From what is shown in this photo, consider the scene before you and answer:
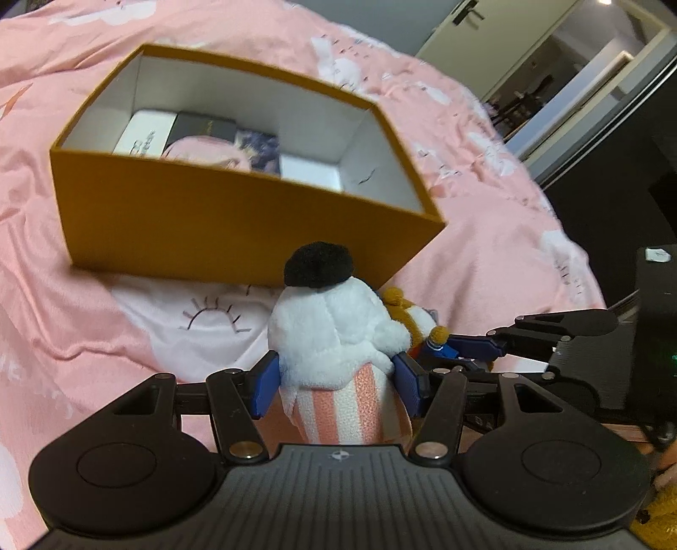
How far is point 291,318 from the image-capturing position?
147mm

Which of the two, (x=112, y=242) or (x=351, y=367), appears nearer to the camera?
(x=351, y=367)

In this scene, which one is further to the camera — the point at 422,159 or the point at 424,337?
the point at 422,159

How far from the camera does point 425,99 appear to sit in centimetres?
79.1

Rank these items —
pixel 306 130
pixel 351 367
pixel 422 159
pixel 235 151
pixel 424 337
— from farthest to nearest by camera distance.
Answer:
pixel 422 159 → pixel 306 130 → pixel 235 151 → pixel 424 337 → pixel 351 367

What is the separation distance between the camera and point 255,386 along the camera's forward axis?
10.7 centimetres

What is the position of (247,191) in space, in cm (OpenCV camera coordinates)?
(-5.5, -5.4, 17.8)

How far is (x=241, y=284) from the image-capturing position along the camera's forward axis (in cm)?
26.1

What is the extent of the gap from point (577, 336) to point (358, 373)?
163 millimetres

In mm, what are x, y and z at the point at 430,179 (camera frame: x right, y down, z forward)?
(152, -173, 495)

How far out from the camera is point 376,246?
0.256 meters

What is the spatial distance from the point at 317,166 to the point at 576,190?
1915 millimetres

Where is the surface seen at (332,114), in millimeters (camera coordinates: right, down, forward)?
(-9, -209, 353)

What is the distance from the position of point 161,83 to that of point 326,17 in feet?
5.784

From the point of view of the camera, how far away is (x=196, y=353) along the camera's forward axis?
8.56 inches

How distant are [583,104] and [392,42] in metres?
2.173

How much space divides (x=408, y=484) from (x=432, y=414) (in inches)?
0.99

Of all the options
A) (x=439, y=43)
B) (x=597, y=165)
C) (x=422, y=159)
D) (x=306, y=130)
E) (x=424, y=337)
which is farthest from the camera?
(x=439, y=43)

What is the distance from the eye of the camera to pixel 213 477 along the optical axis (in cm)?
4.9

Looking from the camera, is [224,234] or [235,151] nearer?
[224,234]

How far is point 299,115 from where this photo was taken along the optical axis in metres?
0.347

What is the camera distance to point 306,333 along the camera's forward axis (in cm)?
14.2

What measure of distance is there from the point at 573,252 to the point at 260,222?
511 mm
